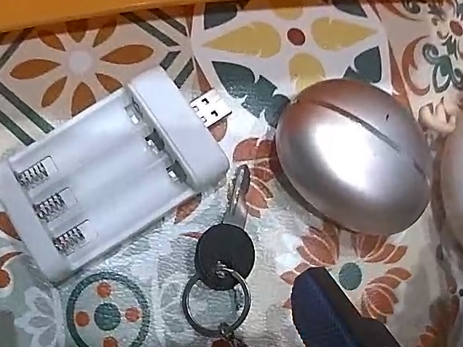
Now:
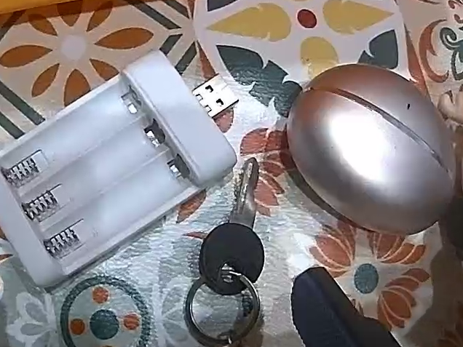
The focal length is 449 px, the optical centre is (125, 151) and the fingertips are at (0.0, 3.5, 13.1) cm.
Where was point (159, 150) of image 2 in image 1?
[158, 157]
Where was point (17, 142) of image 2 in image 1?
[27, 148]
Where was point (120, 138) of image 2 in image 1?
[123, 146]
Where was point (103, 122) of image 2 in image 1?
[108, 131]
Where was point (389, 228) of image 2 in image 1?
[371, 230]
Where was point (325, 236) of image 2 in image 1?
[311, 237]
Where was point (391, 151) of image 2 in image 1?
[373, 159]
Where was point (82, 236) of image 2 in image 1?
[88, 235]
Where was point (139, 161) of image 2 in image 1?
[140, 167]
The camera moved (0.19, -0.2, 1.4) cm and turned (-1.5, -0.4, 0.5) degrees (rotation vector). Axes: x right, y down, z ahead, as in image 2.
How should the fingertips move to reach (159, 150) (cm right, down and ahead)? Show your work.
In image 1: (158, 157)
Lens distortion: small
With the camera's turn undone = (158, 157) rotated by (1.5, 0.4, -0.5) degrees = (161, 145)
Shift in y = 145 - 150 = -5 px, too small to triangulate
Depth by eye ≈ 14.8 cm
Right of the camera = (x - centre x) · depth / focal length = (159 - 125) · 14.8 / 449 = 1.1 cm
Down from the camera = (y - centre y) · depth / focal length = (150 - 151) · 14.8 / 449 = 0.0 cm
From the fingertips = (right, down, depth) - fingertips = (1.1, 0.0, 14.8) - (0.0, 3.5, 13.1) = (1.1, -3.5, 1.7) cm
Between the fingers? no
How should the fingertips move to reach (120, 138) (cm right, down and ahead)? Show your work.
In image 1: (123, 146)
Lens distortion: small
With the camera's turn undone = (123, 146) rotated by (1.5, 0.4, -0.5) degrees = (126, 134)
Shift in x = 126 - 120 = 6 px, too small to triangulate
Depth by eye ≈ 14.9 cm
Right of the camera = (x - centre x) · depth / focal length = (120 - 125) · 14.9 / 449 = -0.2 cm
Down from the camera = (y - centre y) · depth / focal length = (138 - 151) · 14.9 / 449 = -0.4 cm
From the fingertips = (right, down, depth) - fingertips = (-0.2, -0.4, 14.9) - (0.0, 3.5, 13.1) = (-0.2, -3.9, 1.8) cm
Between the fingers? no
